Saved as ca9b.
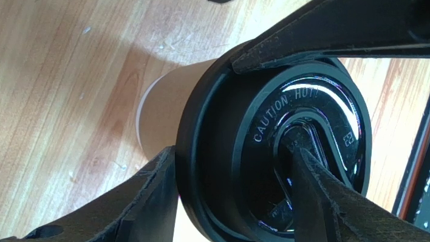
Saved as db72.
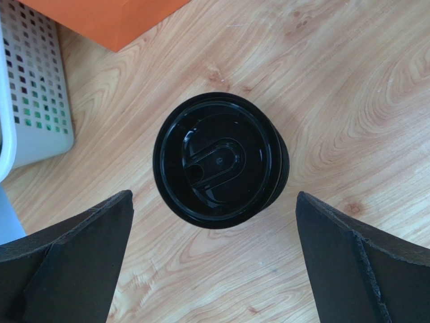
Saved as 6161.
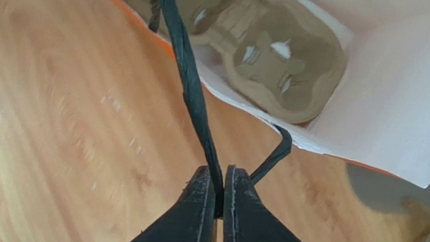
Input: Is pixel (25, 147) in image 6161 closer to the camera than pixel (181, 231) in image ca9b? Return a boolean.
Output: false
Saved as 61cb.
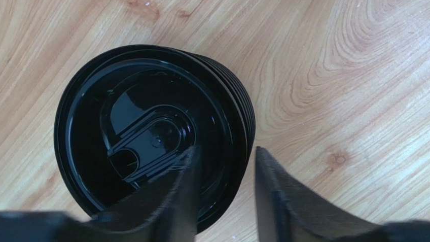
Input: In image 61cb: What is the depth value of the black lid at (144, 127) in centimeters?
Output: 16
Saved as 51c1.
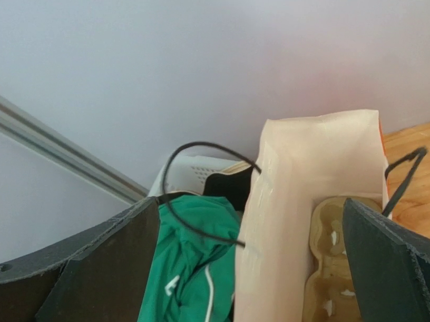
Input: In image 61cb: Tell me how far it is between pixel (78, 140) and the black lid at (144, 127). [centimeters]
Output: 3
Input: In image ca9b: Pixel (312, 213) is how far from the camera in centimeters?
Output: 10
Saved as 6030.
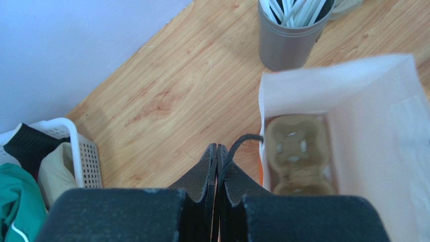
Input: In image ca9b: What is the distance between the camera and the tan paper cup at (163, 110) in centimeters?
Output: 18
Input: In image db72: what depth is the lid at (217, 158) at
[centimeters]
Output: 21
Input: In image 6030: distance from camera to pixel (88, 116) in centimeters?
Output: 52
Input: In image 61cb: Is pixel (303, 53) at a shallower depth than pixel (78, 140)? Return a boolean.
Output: false
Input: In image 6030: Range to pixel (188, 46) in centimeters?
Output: 50
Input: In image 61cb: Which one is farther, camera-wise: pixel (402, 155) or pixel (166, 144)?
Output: pixel (402, 155)
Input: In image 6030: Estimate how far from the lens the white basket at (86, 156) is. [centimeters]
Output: 43
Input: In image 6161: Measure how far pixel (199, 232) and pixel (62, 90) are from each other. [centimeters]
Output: 37
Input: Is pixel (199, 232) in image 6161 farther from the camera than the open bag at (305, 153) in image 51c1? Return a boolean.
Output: false
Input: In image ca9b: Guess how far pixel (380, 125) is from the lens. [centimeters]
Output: 33
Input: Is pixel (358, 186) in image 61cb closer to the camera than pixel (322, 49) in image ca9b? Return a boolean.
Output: false
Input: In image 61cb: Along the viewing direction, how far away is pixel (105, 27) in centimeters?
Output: 23
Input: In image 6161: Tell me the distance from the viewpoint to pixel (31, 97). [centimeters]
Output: 42
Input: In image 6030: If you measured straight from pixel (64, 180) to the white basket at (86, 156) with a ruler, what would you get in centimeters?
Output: 8
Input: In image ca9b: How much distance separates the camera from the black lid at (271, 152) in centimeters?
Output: 14
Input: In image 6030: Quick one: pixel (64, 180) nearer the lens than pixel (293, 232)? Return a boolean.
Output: false
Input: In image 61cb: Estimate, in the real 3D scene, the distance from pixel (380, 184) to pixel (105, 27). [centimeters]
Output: 22
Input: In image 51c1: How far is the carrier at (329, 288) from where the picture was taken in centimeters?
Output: 45
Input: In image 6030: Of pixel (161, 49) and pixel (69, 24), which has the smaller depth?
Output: pixel (69, 24)
